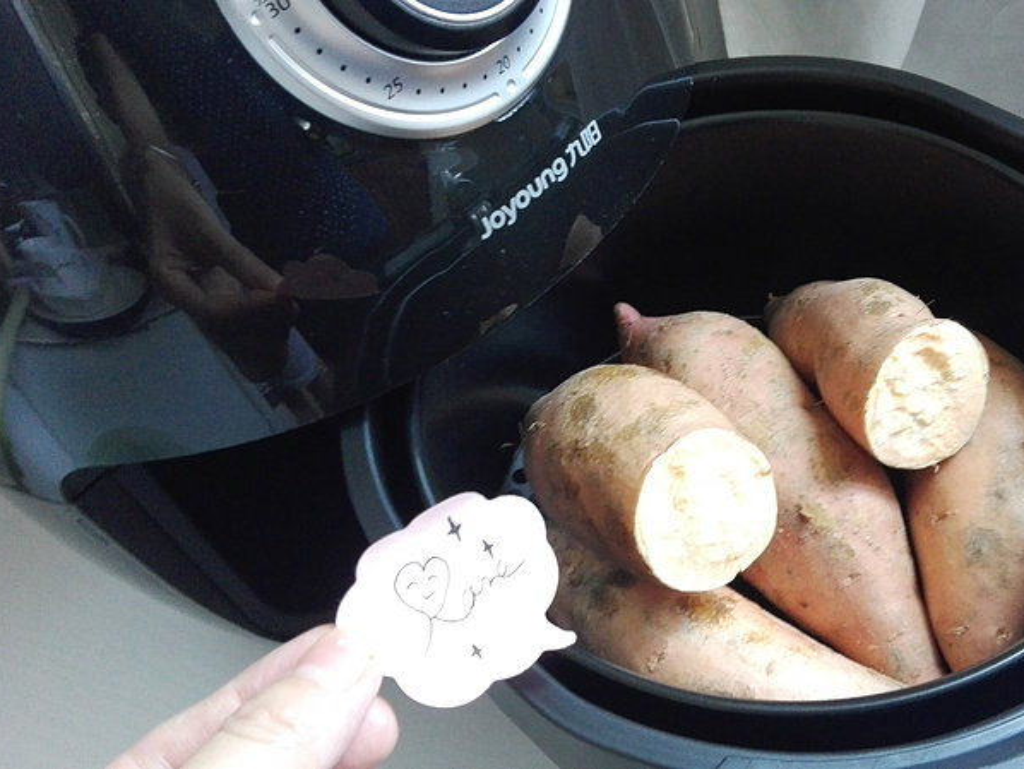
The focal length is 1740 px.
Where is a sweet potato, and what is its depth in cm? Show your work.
Pixel: (814, 485)
Edge pixels: (687, 314), (923, 680)
Size in the image = √((923 - 687)² + (680 - 314)²) = 435 px
True size ≈ 11.2 cm
Distance = focal length × true size / size in the image = 1740 × 11.2 / 435 = 44.8 cm
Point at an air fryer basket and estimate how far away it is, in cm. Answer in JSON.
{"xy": [901, 226], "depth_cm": 48.0}
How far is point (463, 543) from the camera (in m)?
0.35
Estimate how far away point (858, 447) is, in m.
0.45
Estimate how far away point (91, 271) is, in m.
0.34
